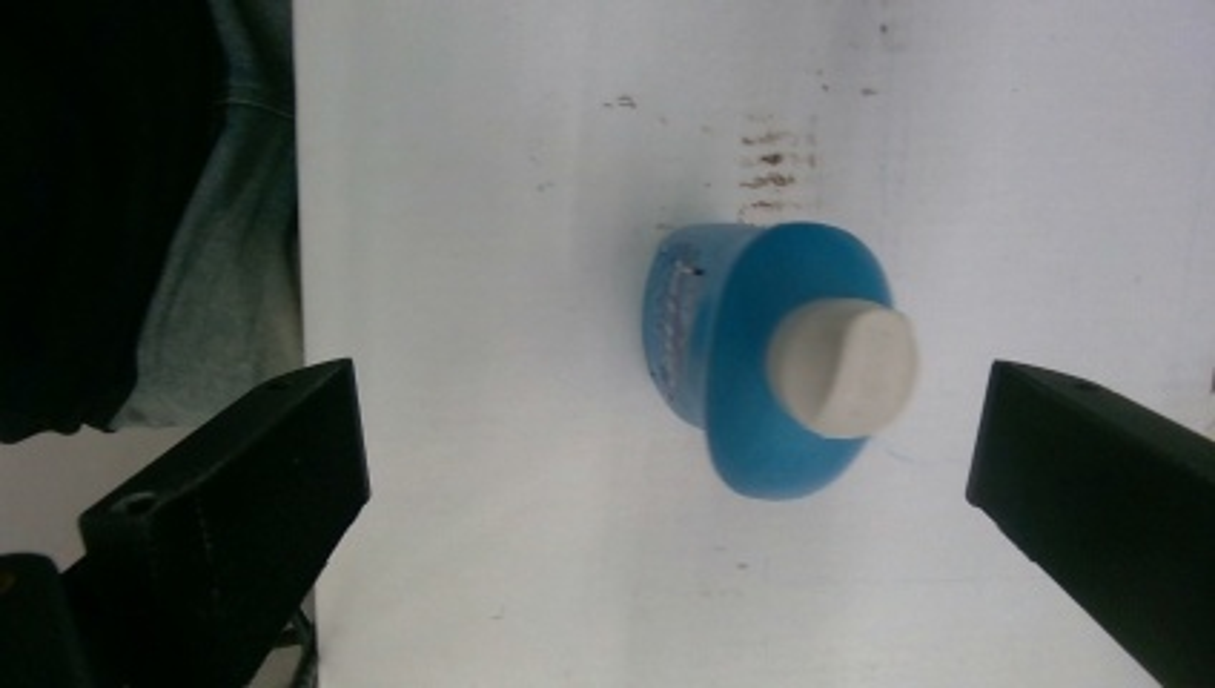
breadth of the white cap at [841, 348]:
3.2 cm
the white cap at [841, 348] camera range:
13.4 cm
